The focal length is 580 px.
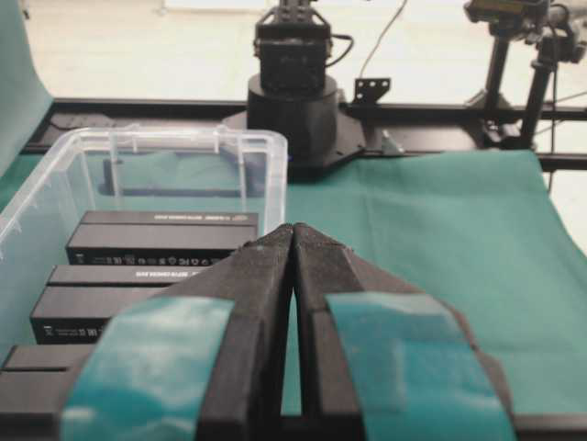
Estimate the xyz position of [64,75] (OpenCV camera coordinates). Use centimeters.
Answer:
(-101.7, -57.3, 263.6)

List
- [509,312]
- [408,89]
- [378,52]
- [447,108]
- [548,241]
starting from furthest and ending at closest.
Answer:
[378,52], [408,89], [447,108], [548,241], [509,312]

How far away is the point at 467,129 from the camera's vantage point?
0.89 m

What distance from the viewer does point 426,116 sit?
0.92 meters

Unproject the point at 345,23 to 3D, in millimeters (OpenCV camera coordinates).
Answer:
(304, -1026, 3374)

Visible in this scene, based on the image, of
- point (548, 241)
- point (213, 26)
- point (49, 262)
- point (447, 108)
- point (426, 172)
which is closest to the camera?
point (49, 262)

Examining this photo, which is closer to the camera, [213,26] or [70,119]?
[70,119]

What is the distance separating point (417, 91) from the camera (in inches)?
99.09

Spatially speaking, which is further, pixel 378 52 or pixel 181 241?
pixel 378 52

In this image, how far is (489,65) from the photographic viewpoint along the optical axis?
85.1cm

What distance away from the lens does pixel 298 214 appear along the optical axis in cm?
70.0

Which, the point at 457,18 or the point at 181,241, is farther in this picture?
the point at 457,18

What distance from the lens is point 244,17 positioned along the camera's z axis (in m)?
3.49

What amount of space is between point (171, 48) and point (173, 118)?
219.9cm

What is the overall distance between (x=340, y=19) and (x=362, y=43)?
442 millimetres

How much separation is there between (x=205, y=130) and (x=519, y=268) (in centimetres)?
35.0

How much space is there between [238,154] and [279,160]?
5.9 centimetres

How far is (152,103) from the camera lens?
3.080ft

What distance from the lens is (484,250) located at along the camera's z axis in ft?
2.11

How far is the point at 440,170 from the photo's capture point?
2.503 ft

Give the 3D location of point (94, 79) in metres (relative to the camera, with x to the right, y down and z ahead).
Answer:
(-0.875, -0.550, 2.608)

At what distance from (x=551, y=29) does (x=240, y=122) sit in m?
0.43

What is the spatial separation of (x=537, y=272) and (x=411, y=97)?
1940 mm
